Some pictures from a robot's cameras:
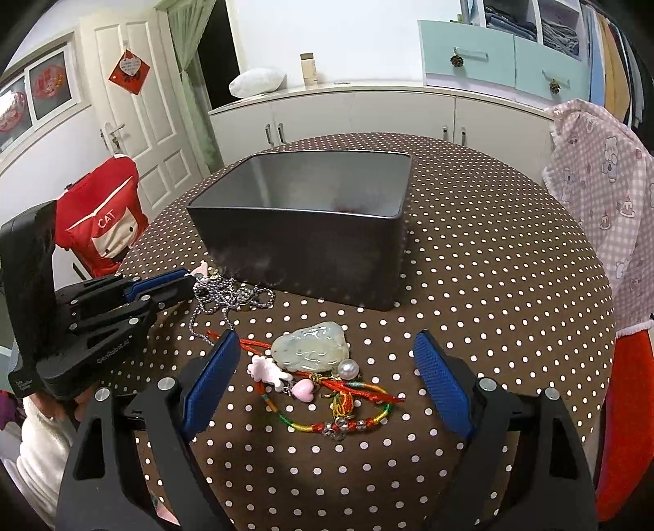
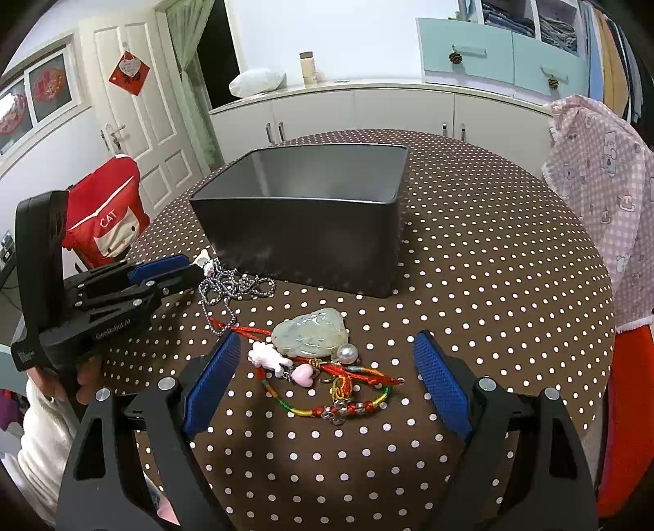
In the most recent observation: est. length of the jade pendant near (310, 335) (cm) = 4.0
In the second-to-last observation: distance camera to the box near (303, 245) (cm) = 13.8
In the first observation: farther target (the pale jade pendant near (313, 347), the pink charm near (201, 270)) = pink charm
